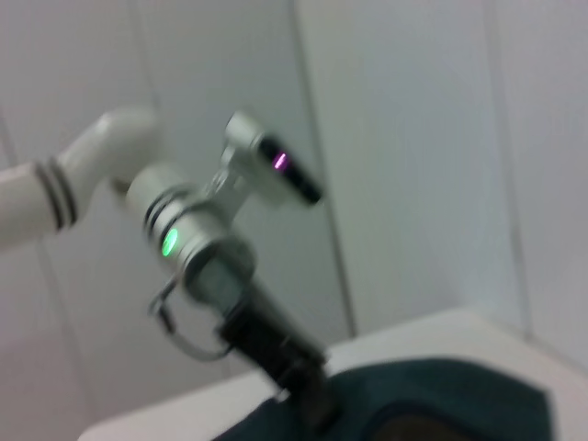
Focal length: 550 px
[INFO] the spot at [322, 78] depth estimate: 1.14 m.
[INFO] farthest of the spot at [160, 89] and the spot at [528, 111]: The spot at [160, 89].
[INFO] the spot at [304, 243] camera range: 1.45 m.
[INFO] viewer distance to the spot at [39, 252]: 1.37 m.
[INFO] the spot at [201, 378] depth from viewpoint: 1.52 m.
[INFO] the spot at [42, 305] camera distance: 1.41 m.
